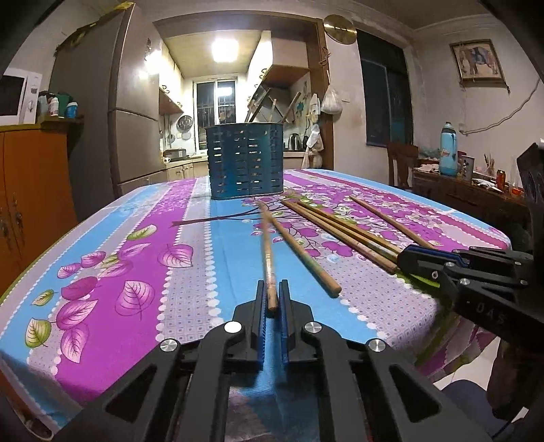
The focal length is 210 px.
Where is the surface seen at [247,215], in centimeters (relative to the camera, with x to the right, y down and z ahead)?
(-3.4, -2.3, 29.0)

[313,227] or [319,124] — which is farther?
[319,124]

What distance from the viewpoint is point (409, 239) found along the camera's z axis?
0.20 metres

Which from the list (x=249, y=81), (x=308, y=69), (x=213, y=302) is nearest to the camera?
(x=213, y=302)

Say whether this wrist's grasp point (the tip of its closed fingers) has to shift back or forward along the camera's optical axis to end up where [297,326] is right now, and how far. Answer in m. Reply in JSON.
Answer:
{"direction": "back", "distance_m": 0.047}

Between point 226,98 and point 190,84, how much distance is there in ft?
2.44

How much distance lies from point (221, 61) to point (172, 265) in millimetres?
3411

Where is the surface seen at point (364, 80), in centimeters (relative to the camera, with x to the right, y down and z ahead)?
(88.2, -143.5, 144.8)

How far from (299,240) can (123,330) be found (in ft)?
0.57

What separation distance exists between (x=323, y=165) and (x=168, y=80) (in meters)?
2.16

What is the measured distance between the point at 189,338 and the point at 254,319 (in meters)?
0.04

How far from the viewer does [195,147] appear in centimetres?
323.3

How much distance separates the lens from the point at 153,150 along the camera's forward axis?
3.485ft

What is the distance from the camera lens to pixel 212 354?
0.207 ft

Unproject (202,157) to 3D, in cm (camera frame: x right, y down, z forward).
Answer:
(-108.2, -116.4, 301.8)

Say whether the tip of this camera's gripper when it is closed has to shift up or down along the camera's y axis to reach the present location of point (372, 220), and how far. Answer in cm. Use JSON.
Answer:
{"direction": "up", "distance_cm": 5.0}

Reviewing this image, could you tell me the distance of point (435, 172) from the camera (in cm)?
94.9

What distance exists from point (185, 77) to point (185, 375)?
157.03 inches

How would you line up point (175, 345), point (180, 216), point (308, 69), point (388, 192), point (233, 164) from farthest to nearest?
point (308, 69) > point (388, 192) > point (233, 164) > point (180, 216) > point (175, 345)

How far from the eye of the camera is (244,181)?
1.255ft

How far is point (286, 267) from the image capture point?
16.5cm

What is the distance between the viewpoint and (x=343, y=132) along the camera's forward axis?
152.8cm

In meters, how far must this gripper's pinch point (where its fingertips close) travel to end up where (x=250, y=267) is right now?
0.04

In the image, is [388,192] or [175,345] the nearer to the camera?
[175,345]

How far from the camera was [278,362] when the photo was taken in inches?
3.39

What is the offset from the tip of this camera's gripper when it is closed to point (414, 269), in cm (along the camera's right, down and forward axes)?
(11.0, -0.6, 0.1)

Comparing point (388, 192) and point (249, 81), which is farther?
point (249, 81)
